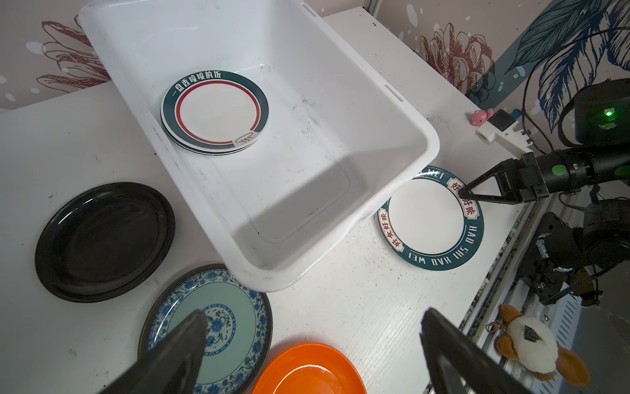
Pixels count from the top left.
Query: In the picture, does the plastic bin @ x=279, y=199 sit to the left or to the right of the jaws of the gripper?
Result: Left.
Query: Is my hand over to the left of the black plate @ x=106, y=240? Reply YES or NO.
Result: NO.
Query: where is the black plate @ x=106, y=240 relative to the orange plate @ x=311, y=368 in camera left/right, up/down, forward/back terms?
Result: Left 27.7 centimeters, then up 15.3 centimeters, then forward 1.2 centimeters.
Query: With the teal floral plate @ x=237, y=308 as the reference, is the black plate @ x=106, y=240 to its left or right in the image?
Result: Left.
